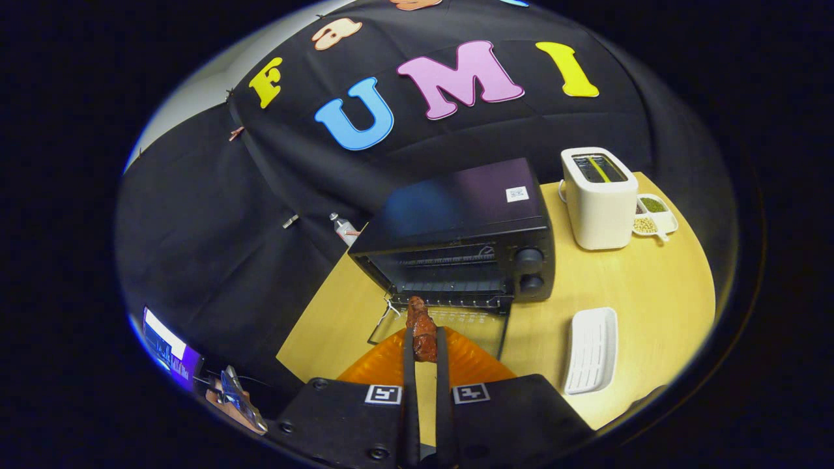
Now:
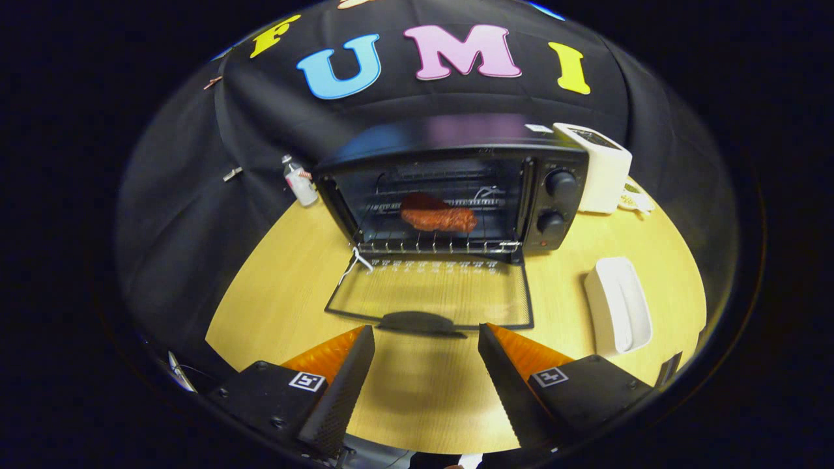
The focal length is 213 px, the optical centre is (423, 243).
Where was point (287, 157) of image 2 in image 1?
[333, 215]
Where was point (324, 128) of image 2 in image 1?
[362, 178]
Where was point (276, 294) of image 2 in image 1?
[337, 327]
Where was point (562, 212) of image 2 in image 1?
[539, 274]
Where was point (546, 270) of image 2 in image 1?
[537, 315]
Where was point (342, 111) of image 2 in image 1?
[373, 160]
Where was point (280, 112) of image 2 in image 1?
[318, 165]
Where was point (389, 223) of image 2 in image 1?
[419, 274]
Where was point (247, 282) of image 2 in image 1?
[314, 316]
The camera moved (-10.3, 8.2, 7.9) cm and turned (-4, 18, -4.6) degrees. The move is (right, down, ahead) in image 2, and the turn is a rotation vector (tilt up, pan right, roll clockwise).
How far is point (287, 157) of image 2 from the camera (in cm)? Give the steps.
In image 1: (333, 215)
Lens distortion: too large to triangulate
Depth ~ 44.3 cm
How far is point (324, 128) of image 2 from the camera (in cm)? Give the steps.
In image 1: (362, 178)
Lens distortion: too large to triangulate
Depth ~ 59.5 cm
